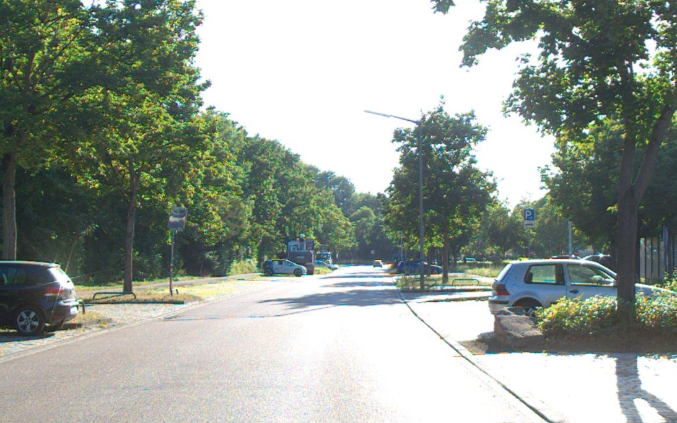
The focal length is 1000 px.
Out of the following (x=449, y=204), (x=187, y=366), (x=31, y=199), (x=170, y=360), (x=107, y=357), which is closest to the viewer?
(x=187, y=366)

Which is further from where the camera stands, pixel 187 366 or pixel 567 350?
pixel 567 350

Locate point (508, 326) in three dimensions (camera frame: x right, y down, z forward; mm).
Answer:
(2967, 1918, 17389)

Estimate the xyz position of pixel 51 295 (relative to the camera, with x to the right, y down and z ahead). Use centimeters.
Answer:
(-594, 166, 2071)

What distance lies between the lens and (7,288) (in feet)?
68.4

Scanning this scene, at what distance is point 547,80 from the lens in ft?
59.8

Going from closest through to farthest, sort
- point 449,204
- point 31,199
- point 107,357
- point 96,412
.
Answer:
point 96,412, point 107,357, point 31,199, point 449,204

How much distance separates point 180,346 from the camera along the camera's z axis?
1865cm

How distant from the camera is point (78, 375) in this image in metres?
14.2

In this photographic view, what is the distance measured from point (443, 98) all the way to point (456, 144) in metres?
2.98

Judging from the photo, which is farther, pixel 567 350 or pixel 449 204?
pixel 449 204

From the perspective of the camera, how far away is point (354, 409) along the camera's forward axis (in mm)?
10405

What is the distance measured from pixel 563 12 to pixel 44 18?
13484 millimetres

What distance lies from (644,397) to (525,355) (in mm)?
5069

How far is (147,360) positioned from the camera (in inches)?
632

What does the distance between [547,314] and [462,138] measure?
4088 cm

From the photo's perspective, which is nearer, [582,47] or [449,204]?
[582,47]

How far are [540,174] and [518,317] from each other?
143 ft

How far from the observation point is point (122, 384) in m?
12.8

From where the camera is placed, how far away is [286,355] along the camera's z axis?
649 inches

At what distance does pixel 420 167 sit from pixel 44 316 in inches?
1191

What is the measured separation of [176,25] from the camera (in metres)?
24.1

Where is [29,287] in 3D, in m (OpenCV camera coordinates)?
(-6.44, 1.52, 20.85)
